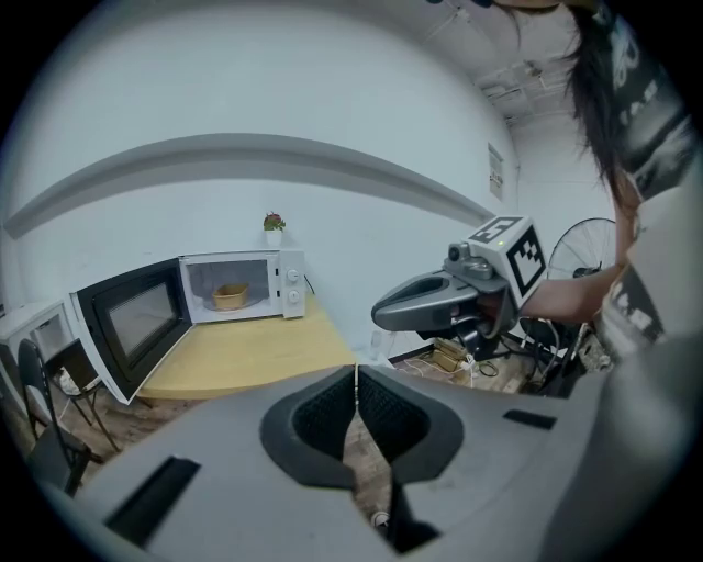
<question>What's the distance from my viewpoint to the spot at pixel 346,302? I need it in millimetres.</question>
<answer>Approximately 1038 millimetres.</answer>
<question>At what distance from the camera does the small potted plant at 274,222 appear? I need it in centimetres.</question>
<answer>Its depth is about 67.8 centimetres.</answer>
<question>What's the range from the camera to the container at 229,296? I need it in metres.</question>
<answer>I'd say 0.505 metres.</answer>
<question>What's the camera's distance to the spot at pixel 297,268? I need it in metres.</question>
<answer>The depth is 0.546 metres.</answer>
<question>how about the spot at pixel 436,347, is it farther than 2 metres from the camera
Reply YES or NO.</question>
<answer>NO</answer>
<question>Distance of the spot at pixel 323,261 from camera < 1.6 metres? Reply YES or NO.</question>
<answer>YES</answer>
